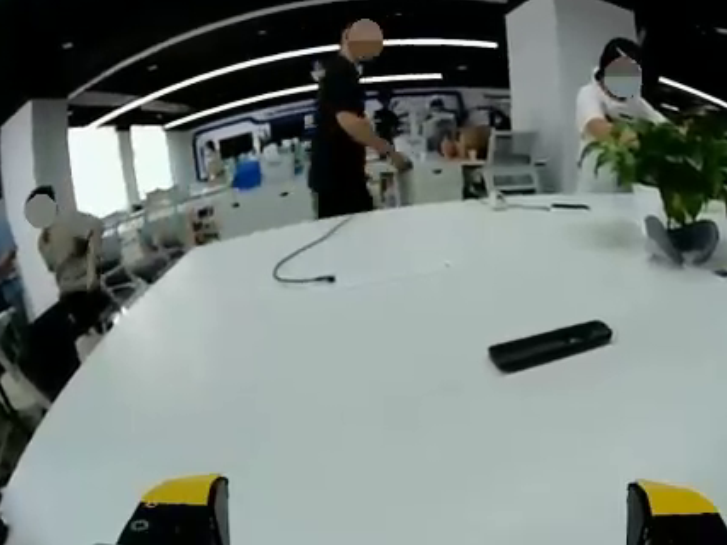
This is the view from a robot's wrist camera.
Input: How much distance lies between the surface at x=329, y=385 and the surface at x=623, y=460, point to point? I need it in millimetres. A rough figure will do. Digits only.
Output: 290
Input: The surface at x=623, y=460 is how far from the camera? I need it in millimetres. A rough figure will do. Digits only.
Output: 194
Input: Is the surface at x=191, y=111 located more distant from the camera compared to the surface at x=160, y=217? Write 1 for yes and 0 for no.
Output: 1
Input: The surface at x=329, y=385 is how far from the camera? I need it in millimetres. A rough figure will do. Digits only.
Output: 365
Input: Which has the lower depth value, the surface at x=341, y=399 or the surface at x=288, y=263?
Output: surface at x=341, y=399
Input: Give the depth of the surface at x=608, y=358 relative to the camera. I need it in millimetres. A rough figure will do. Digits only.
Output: 311
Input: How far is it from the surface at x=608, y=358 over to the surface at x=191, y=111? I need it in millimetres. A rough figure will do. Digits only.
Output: 5891
